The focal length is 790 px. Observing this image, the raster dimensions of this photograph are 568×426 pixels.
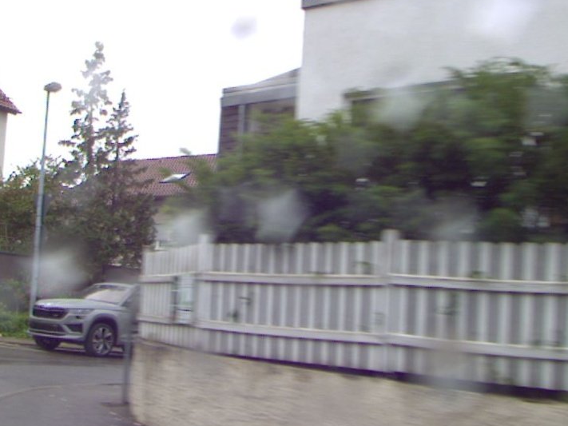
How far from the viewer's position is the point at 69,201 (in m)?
21.6

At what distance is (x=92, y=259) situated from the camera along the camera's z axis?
70.4ft

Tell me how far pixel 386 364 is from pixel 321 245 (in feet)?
4.47

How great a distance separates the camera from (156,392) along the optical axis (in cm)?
682

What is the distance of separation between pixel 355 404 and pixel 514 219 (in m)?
1.55

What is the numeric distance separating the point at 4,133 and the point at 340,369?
32.8m

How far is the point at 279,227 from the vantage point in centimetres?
634

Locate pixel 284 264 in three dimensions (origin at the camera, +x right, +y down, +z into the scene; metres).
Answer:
(0.00, 0.39, 6.05)

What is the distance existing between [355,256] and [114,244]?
53.9ft

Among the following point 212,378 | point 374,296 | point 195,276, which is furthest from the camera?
point 195,276

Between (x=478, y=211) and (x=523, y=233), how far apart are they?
25.8 inches

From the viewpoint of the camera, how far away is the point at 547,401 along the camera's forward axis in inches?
190

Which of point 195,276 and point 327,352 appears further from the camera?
point 195,276

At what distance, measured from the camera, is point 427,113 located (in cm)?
557

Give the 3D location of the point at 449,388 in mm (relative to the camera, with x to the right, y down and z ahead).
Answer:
(1054, 1084, 5034)

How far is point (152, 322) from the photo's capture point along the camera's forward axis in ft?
25.5

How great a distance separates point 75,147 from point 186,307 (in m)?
16.6

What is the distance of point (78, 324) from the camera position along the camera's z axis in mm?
15869

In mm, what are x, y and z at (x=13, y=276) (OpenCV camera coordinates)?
(-7150, 1612, 20299)

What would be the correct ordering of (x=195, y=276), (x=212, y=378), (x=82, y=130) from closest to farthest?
(x=212, y=378) → (x=195, y=276) → (x=82, y=130)

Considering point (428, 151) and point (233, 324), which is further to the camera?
point (233, 324)

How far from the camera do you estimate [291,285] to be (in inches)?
233

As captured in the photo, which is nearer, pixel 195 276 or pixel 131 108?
pixel 195 276
